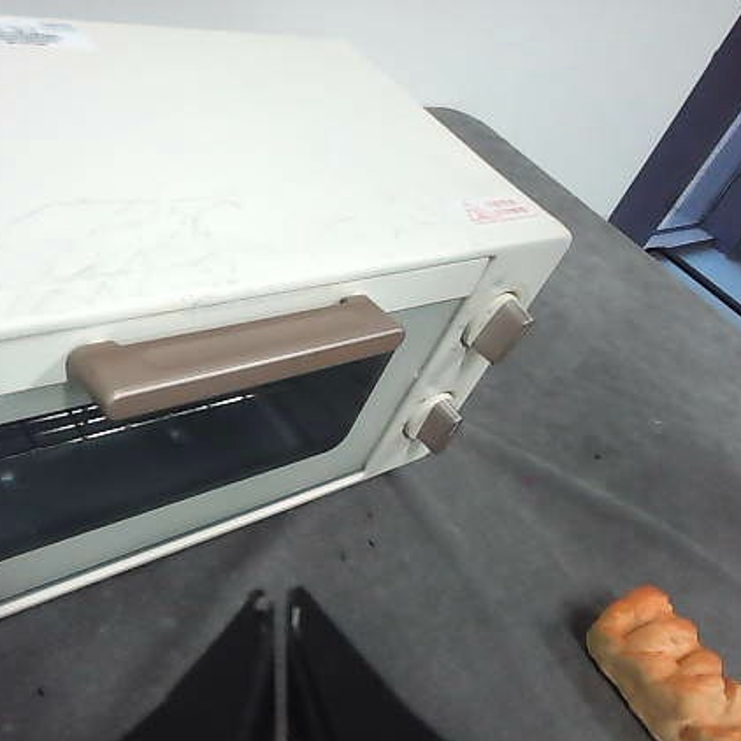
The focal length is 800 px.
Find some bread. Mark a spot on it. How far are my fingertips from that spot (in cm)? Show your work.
Where the fingertips would meet: pixel (288, 614), depth ≈ 12.3 cm
Bread: pixel (703, 715), depth ≈ 43.4 cm
Ahead = object depth - fingertip depth = 43.4 - 12.3 = 31.1 cm
Right of the fingertips ≈ 22.7 cm
Down from the fingertips ≈ 12.9 cm
Total distance = √(ahead² + right² + down²) = √(31.1² + 22.7² + 12.9²) = 40.6 cm
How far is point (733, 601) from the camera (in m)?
0.575
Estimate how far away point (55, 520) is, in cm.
34.7
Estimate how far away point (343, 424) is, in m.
0.441
